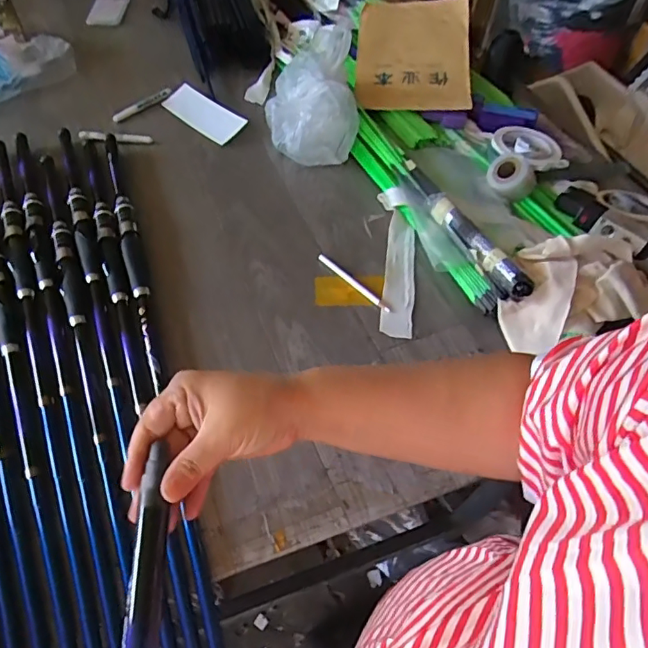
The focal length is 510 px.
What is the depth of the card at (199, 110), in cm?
89.5
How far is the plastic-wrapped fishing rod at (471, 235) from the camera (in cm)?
67.7
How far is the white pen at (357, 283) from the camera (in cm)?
68.3
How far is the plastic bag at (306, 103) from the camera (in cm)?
82.9
